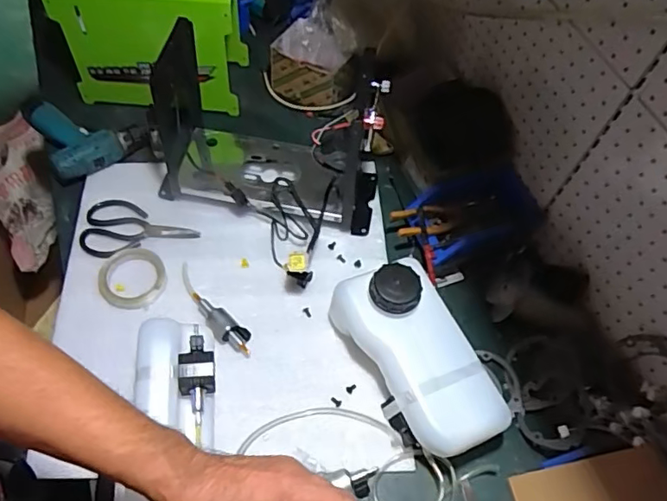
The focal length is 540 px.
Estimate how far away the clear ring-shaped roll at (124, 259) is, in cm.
83.1
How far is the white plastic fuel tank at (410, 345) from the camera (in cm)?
72.1
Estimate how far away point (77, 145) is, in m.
0.94
